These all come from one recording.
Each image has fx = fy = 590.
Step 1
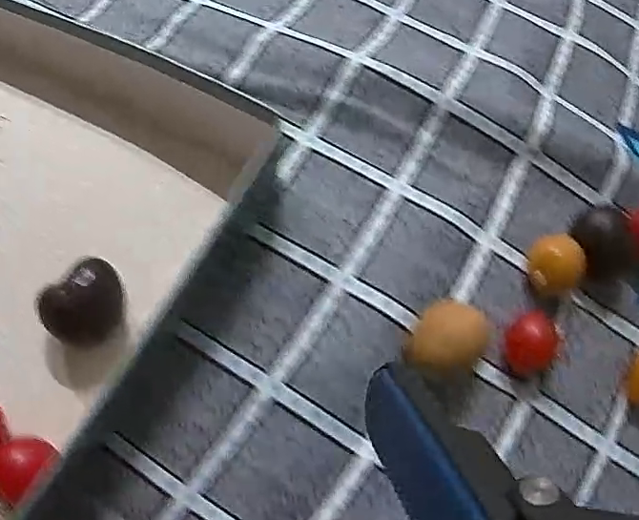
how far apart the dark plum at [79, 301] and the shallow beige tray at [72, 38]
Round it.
4 inches
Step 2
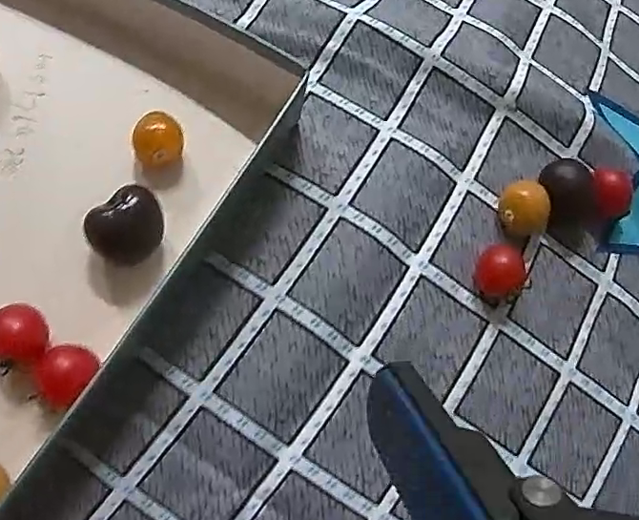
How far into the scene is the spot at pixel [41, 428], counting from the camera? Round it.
7 inches
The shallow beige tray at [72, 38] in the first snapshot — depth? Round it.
8 inches
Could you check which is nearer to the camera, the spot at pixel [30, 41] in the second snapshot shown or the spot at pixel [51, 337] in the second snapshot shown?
The spot at pixel [51, 337] in the second snapshot shown
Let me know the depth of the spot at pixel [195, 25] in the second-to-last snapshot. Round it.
9 inches
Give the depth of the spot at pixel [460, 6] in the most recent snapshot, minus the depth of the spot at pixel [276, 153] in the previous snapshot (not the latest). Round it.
3 inches
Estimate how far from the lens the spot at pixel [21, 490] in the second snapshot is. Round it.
7 inches
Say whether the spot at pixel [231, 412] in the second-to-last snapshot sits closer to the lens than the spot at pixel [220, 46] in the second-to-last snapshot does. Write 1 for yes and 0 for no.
1
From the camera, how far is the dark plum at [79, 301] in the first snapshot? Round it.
6 inches
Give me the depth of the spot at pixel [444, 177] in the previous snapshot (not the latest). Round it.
9 inches
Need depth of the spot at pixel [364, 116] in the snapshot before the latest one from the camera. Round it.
9 inches
